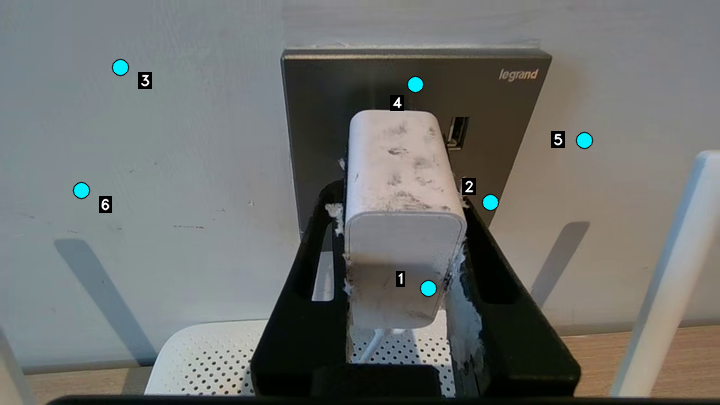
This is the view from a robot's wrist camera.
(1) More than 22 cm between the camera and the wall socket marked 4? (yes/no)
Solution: no
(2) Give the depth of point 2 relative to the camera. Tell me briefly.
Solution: Looks like 14.9 cm.
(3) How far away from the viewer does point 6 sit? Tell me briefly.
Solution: Close to 14.1 cm.
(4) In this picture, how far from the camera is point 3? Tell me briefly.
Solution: Estimated at 11.2 cm.
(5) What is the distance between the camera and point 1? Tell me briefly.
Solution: Somewhere near 10.4 cm.
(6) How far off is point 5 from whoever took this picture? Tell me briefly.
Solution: Close to 14.1 cm.
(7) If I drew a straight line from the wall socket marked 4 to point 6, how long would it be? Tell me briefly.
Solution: That's roughly 13.3 cm.
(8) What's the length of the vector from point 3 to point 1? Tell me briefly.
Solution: It comes to 11.5 cm.
